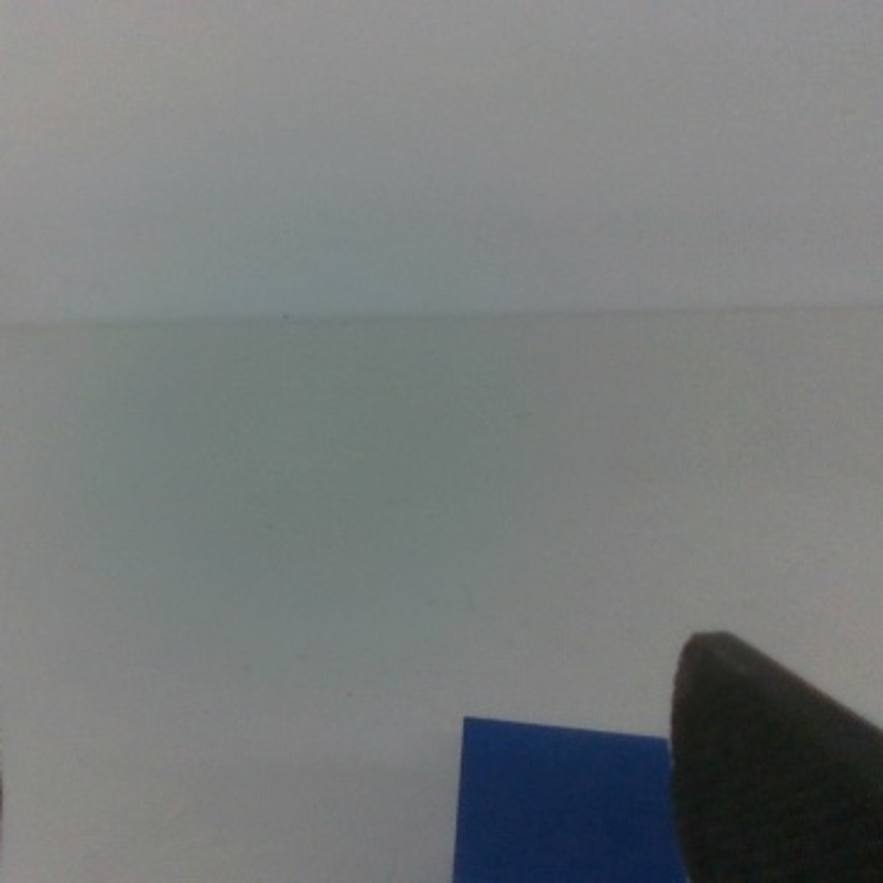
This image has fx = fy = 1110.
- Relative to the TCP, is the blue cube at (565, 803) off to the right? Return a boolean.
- true
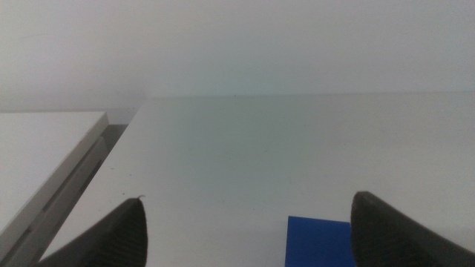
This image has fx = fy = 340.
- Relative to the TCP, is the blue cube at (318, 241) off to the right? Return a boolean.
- true
